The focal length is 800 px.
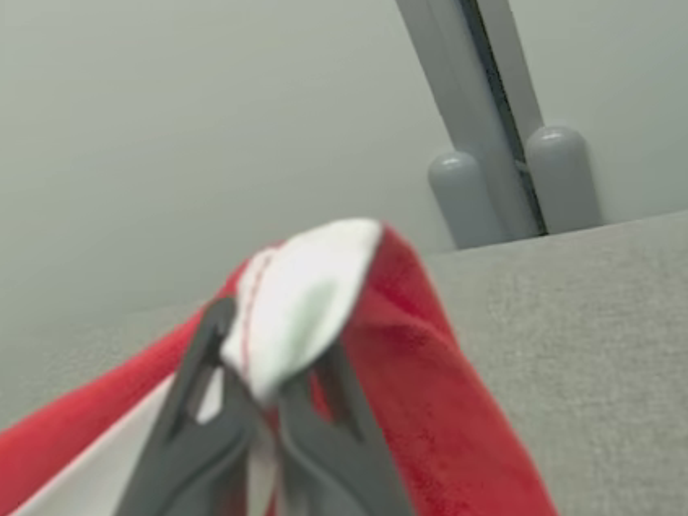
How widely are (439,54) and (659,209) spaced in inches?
7.52

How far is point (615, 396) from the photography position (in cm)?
22.6

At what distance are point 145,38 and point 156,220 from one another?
0.552 ft

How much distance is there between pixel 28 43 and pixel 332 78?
22.9 centimetres

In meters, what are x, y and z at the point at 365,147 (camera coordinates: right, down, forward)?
(0.014, -0.080, 0.580)

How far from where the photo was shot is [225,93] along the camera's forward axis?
569 millimetres

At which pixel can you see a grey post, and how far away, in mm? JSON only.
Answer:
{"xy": [443, 25], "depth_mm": 515}

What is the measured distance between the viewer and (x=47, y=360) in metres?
0.374

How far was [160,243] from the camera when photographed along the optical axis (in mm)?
683

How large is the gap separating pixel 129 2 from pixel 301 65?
12.6 centimetres

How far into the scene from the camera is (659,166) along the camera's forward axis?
0.552m

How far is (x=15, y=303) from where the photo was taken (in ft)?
2.550

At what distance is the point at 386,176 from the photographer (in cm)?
59.3

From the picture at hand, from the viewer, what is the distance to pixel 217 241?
667 millimetres

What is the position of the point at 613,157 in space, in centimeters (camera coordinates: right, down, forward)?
(18.1, -6.8, 55.3)
